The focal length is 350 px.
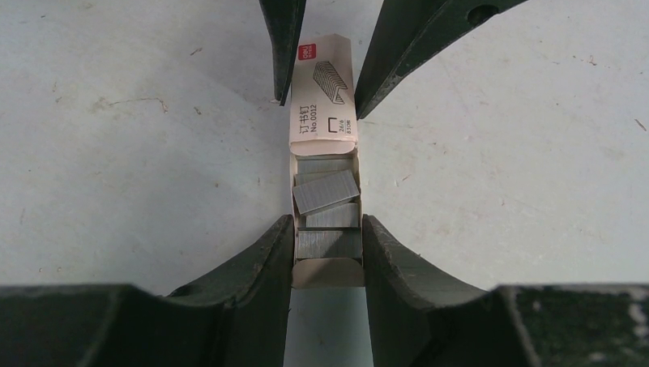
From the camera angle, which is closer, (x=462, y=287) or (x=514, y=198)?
(x=462, y=287)

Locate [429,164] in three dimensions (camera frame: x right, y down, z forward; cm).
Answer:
(4.9, -0.9, 16.2)

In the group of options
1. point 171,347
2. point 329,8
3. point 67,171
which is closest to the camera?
point 171,347

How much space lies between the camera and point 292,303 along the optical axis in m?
0.145

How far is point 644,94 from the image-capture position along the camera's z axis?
0.551 ft

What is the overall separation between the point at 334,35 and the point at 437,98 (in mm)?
60

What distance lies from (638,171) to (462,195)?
0.082m

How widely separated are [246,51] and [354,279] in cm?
13.2

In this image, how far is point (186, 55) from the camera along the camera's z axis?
189mm

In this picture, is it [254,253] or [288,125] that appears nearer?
[254,253]

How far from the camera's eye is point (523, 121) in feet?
0.546

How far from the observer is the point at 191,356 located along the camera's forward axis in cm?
4.8

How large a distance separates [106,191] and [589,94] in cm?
24.0

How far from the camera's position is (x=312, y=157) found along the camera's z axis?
0.151 meters

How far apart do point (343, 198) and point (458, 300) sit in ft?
0.273

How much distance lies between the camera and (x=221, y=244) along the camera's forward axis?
15.4 centimetres

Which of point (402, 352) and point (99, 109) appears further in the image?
point (99, 109)

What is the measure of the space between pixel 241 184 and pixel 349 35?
99mm

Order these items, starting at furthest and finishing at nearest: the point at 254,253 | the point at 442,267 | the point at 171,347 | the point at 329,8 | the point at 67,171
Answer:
the point at 329,8 → the point at 67,171 → the point at 442,267 → the point at 254,253 → the point at 171,347

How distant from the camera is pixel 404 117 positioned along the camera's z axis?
0.170 m

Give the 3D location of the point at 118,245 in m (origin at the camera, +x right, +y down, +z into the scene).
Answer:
(-0.092, 0.028, 0.156)

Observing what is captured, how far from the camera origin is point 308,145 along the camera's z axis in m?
0.146

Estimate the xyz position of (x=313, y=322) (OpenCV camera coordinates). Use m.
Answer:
(-0.005, 0.057, 0.142)
